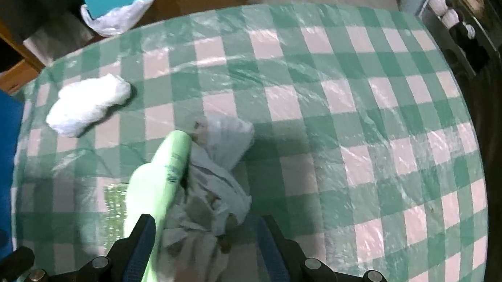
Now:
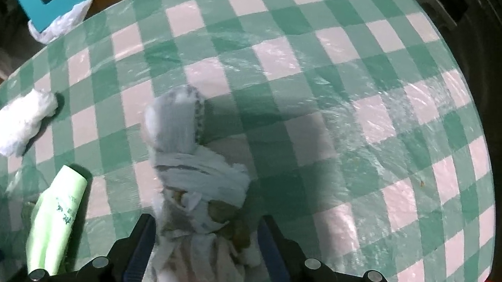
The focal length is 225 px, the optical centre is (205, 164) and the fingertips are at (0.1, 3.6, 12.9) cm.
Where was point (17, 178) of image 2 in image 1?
[68, 158]
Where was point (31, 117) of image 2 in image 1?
[104, 100]
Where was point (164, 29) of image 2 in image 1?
[246, 49]
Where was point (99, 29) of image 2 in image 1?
[182, 32]
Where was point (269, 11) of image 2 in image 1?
[335, 54]
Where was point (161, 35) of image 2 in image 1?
[243, 53]
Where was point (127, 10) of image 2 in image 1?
[212, 22]
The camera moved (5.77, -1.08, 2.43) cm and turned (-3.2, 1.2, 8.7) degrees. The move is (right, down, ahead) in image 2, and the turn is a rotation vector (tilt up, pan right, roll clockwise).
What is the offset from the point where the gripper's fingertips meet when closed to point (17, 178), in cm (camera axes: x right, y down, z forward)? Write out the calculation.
In image 1: (68, 158)
Lens distortion: too large to triangulate
Estimated depth: about 19.0 cm
Right of the camera: about -21.6 cm
Down from the camera: about 1.6 cm
From the fingertips = (right, down, depth) - fingertips = (-21.6, 1.6, 19.0) - (0.1, 3.6, 12.9) = (-21.7, -2.0, 6.1) cm
Between the fingers? no
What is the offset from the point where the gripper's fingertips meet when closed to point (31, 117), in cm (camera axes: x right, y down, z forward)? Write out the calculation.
In image 1: (104, 100)
Lens distortion: too large to triangulate
Estimated depth: about 16.5 cm
Right of the camera: about -16.8 cm
Down from the camera: about -4.5 cm
From the fingertips = (right, down, depth) - fingertips = (-16.8, -4.5, 16.5) - (0.1, 3.6, 12.9) = (-16.9, -8.1, 3.6) cm
Between the fingers? no
